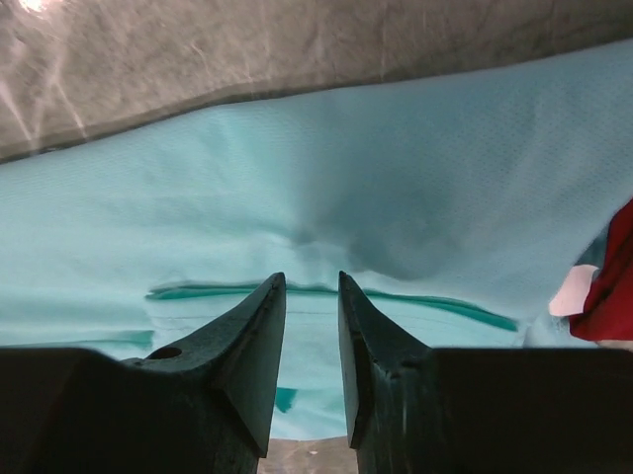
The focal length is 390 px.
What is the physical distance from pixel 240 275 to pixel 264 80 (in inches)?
3.50

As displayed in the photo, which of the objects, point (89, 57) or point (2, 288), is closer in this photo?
point (89, 57)

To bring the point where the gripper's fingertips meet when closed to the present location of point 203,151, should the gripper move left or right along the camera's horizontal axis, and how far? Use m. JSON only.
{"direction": "left", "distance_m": 0.035}

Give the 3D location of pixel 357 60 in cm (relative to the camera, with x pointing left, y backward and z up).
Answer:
(-0.9, -11.0, 4.9)

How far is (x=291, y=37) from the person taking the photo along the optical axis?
0.348 ft

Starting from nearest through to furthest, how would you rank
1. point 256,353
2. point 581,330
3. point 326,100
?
1. point 256,353
2. point 326,100
3. point 581,330

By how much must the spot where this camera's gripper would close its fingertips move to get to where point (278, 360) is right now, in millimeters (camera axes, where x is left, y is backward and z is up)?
(10, 19, -24)

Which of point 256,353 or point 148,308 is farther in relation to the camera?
point 148,308

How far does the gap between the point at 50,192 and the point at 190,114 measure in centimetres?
6.8

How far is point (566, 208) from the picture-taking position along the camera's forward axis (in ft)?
0.42

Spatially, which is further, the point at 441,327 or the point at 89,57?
the point at 441,327

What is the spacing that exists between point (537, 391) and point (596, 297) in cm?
15.9

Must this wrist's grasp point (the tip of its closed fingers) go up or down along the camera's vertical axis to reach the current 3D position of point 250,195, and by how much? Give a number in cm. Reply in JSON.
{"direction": "up", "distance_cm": 3.3}

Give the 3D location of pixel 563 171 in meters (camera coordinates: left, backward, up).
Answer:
(-0.074, -0.119, 0.020)

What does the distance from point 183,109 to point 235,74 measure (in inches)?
0.85

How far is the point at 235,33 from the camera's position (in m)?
0.11

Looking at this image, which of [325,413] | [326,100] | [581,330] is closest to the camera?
[326,100]

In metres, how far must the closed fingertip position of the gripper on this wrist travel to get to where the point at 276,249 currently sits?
0.02

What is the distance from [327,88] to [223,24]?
3.3cm

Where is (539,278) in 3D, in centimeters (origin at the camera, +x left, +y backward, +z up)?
(-8.5, -15.2, -1.7)

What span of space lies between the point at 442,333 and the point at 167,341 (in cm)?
14.0

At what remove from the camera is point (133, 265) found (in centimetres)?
17.1

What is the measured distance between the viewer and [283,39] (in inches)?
4.20

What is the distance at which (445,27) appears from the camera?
4.04 inches

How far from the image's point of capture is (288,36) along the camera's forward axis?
106mm

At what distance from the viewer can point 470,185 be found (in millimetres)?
128

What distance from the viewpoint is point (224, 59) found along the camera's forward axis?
0.11 m
